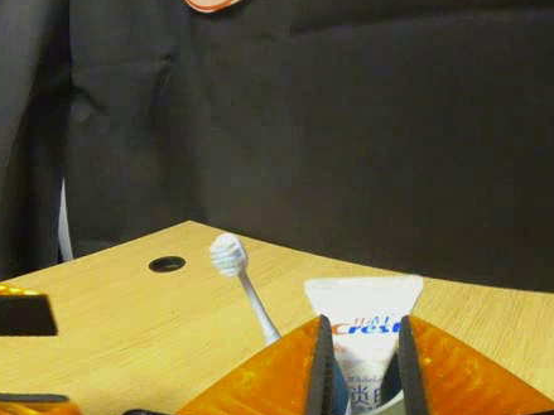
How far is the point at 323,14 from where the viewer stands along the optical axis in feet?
1.20

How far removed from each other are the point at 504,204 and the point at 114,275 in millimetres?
499

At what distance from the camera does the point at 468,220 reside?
13.47 inches

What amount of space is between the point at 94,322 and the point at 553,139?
500mm

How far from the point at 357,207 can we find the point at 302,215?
3.59 inches

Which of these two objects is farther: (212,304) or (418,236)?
(212,304)

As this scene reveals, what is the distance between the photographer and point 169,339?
37.1cm

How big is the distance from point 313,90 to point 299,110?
3.5 centimetres

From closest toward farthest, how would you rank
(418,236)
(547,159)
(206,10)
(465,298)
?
1. (547,159)
2. (465,298)
3. (418,236)
4. (206,10)

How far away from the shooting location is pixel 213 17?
0.49 metres

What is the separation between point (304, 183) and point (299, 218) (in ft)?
0.20

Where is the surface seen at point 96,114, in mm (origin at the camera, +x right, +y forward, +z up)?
(-376, 748, 196)

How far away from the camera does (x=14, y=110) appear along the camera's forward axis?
68.5 centimetres

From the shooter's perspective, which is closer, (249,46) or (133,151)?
(249,46)

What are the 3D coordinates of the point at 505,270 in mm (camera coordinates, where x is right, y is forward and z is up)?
(210, 334, -75)

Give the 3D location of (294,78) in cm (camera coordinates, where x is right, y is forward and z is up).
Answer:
(1.7, 42.9, 16.1)

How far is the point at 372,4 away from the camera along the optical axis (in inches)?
12.63

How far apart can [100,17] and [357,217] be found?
672mm

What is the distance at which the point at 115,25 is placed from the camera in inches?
26.49

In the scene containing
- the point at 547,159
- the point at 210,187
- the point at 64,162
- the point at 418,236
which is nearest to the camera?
the point at 547,159

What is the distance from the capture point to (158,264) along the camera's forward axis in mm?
565

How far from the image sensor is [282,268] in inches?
19.91

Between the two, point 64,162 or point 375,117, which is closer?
point 375,117
